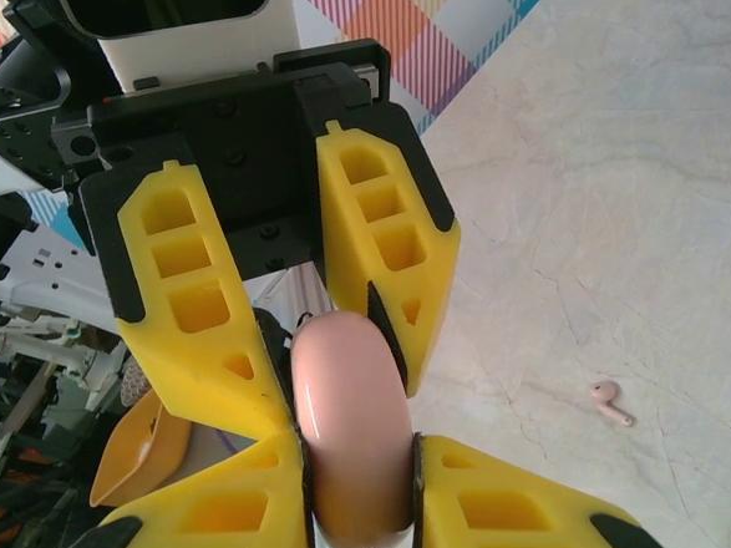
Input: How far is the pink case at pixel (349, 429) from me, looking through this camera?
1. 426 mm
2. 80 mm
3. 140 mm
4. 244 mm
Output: 2. 80 mm
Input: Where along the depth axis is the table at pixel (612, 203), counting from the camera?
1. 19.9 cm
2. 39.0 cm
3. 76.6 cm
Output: 2. 39.0 cm
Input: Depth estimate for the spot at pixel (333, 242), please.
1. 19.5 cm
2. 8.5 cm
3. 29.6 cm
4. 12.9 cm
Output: 4. 12.9 cm
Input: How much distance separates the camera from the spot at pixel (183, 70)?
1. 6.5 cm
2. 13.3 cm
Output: 2. 13.3 cm
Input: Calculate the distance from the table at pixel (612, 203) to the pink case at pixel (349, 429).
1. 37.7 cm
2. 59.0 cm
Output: 1. 37.7 cm
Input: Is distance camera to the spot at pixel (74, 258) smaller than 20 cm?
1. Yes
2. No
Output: 2. No
